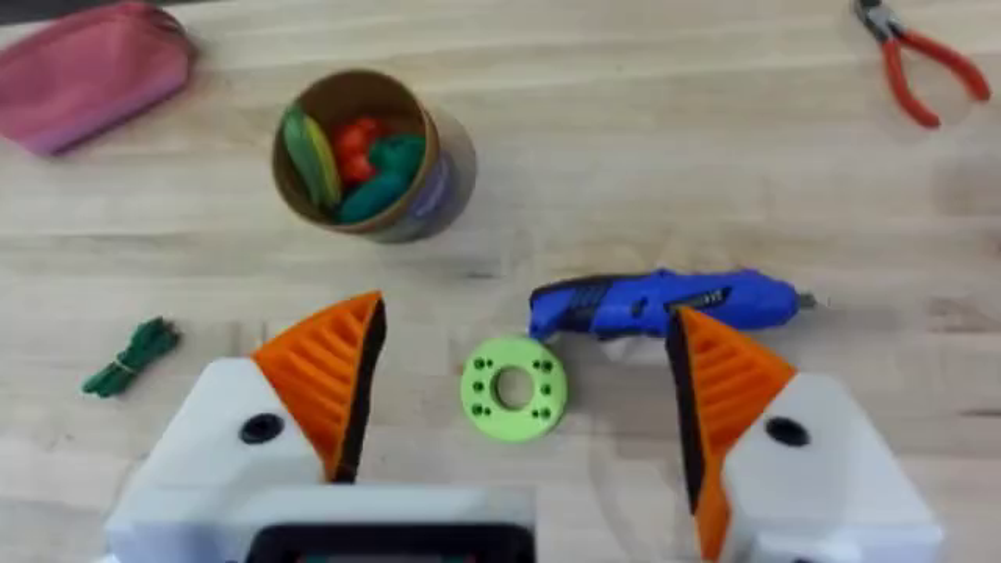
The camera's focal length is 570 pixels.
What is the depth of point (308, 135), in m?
0.468
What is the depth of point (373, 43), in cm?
58.7
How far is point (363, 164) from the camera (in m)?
0.491
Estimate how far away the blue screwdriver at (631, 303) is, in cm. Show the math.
Real span ≈ 22.0 cm
Edge pixels: (530, 307), (814, 298)
Span in the image = √((814 - 530)² + (307 - 298)²) = 284 px
Depth = focal length × real span / span in the image = 570 × 22.0 / 284 = 44.2 cm
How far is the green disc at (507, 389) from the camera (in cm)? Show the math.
Real span ≈ 8.9 cm
Edge pixels: (460, 389), (566, 389)
Span in the image = 566 - 460 = 106 px
Depth = focal length × real span / span in the image = 570 × 8.9 / 106 = 47.9 cm
